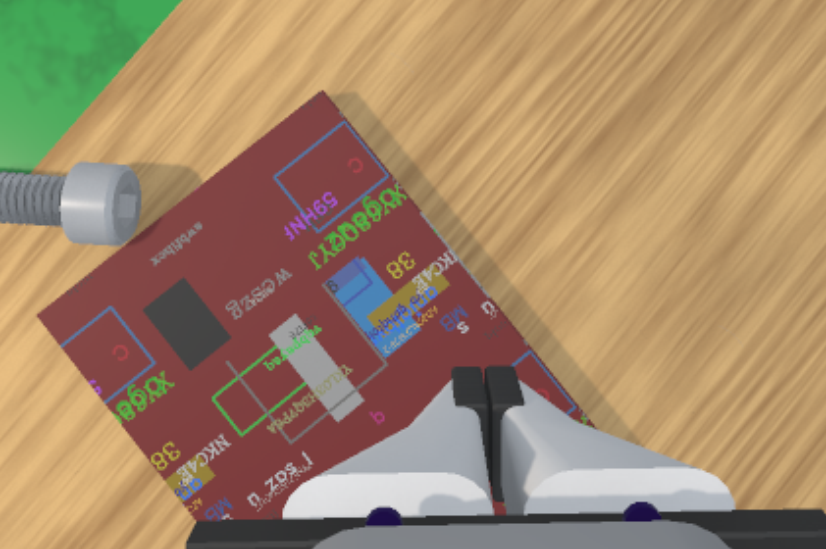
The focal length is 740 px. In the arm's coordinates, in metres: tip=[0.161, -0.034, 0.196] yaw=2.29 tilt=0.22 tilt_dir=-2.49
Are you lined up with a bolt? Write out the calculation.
Bolt: at (24, 199)
Spot straight below the gripper: (454, 331)
Error right in the image ≈ -0.157 m
Error up in the image ≈ 0.053 m
Image right, in the arm's axes = (cos(yaw), sin(yaw)) = (cos(2.29), sin(2.29)) = (-0.659, 0.752)
Image up, in the arm's axes = (-sin(yaw), cos(yaw)) = (-0.752, -0.659)
Move = error right × image right + error up × image up = -0.157 × (-0.659, 0.752) + 0.053 × (-0.752, -0.659) = (0.064, -0.153) m
New position = tip + move = (0.161, -0.034) + (0.064, -0.153) = (0.225, -0.187) m
Distance to move = √(0.064² + (-0.153)²) = 0.166 m
Lined up (within 0.02 m)? 0.166 ≥ 0.02, so no
